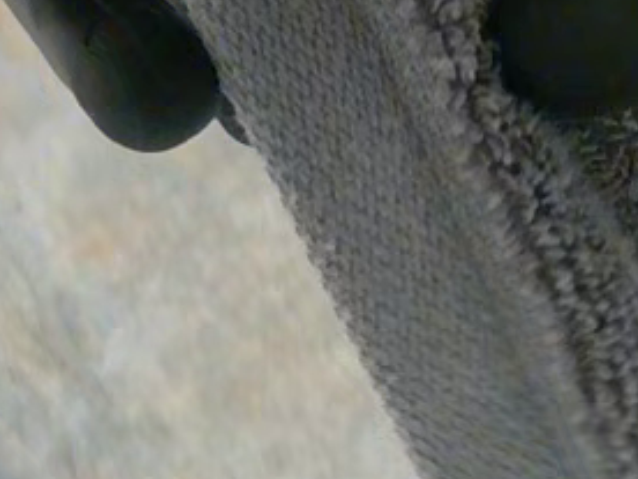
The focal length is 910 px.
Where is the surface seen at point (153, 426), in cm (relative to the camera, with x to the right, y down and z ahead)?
(-11.8, 13.4, 68.9)

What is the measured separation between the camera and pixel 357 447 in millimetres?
689

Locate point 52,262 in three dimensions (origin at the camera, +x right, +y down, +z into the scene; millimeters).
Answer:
(-192, 15, 685)

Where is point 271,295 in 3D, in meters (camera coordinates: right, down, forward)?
(-0.033, 0.040, 0.685)

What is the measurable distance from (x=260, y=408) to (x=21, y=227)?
217mm

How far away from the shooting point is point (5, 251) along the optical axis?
685 mm

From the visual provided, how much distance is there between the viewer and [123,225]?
0.684 metres

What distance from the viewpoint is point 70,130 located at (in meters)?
0.682

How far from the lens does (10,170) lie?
26.88 inches

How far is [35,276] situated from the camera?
2.248 feet

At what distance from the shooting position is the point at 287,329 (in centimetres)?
68.6

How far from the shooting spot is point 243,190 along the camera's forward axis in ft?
2.238

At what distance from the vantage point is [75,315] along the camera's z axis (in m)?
0.686
